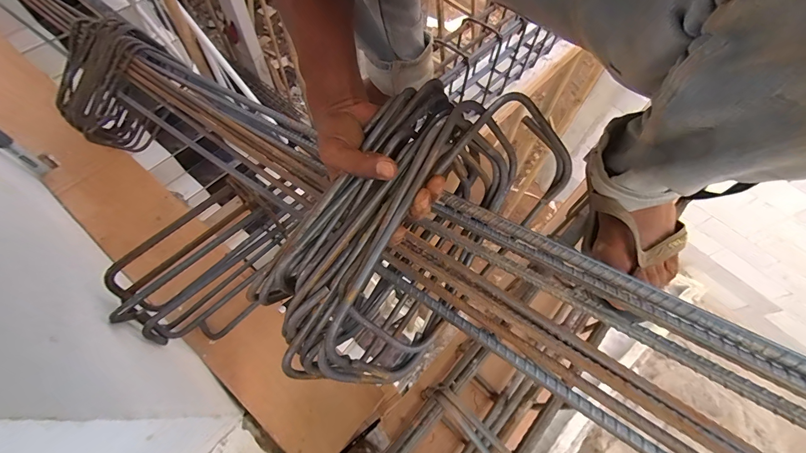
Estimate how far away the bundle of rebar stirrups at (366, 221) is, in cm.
33.0
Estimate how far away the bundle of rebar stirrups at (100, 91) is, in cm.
79.4
